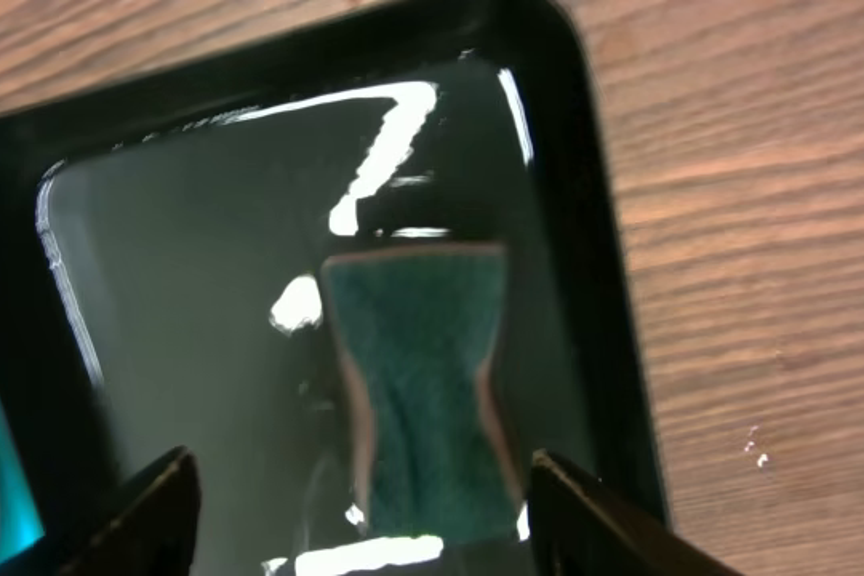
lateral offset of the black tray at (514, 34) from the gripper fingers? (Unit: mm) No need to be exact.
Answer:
43 millimetres right.
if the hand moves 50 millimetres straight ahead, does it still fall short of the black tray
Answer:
Yes.
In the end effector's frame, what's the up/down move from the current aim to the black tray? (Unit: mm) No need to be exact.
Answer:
75 millimetres up.
